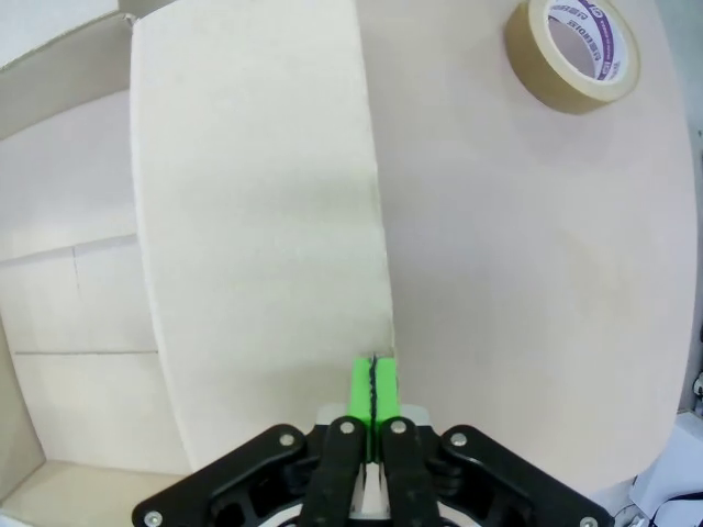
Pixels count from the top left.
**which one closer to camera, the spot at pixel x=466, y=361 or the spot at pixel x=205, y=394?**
the spot at pixel x=205, y=394

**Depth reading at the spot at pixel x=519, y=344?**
about 0.302 m

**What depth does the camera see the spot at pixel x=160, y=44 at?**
about 0.168 m

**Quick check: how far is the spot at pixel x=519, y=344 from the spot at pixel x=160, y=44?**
about 0.331 m

